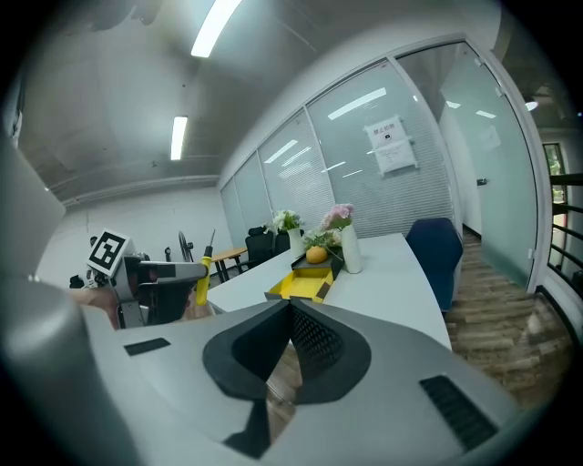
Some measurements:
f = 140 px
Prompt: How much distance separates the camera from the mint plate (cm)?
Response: I can't answer that: there isn't a mint plate in the photo.

